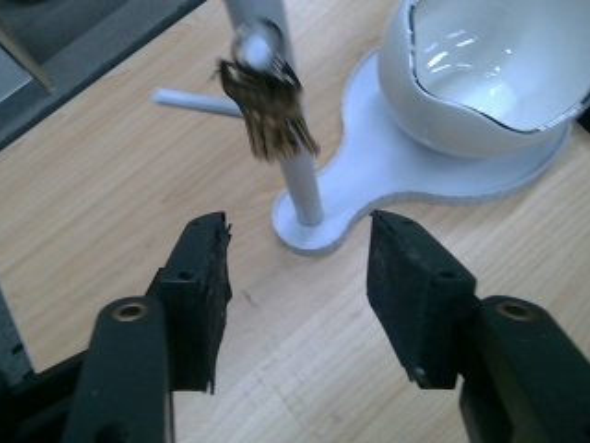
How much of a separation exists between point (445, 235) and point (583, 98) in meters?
0.11

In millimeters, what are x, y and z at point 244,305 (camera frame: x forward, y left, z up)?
(298, 38, -63)

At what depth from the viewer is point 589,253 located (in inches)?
11.13

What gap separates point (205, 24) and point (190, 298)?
0.42m

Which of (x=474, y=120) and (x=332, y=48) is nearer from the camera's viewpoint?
(x=474, y=120)

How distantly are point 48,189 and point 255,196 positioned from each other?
8.21 inches

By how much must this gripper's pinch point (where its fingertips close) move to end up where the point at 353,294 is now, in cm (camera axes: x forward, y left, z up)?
(17.7, -4.2, -4.5)

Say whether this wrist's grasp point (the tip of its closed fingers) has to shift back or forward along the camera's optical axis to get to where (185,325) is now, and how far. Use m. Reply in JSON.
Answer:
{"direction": "back", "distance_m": 0.038}

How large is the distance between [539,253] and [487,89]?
5.11 inches

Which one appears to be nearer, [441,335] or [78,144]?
[441,335]

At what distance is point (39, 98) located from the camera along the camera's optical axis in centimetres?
124.7

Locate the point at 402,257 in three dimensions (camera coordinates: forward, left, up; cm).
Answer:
(8.7, -2.3, -0.8)

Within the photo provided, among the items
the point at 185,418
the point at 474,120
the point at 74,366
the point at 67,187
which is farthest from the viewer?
the point at 67,187

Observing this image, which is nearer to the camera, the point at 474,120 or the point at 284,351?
the point at 474,120

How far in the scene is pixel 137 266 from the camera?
323 mm

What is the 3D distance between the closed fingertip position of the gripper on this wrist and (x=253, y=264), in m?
0.20

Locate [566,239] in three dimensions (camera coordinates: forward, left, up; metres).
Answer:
(0.288, -0.184, -0.012)

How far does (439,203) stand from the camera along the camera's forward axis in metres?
0.31

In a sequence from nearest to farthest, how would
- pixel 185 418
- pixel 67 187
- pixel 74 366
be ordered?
pixel 74 366 → pixel 185 418 → pixel 67 187

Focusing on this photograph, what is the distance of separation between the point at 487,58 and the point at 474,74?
0.01 m

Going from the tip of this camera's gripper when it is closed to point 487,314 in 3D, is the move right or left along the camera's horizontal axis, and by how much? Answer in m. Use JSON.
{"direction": "right", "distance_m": 0.033}

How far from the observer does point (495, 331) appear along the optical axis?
6.7cm

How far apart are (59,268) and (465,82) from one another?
37.1cm

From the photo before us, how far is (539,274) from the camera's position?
281 millimetres

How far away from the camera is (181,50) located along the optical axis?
41.4cm

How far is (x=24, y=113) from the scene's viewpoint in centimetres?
123.3

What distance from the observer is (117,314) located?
6.7 centimetres
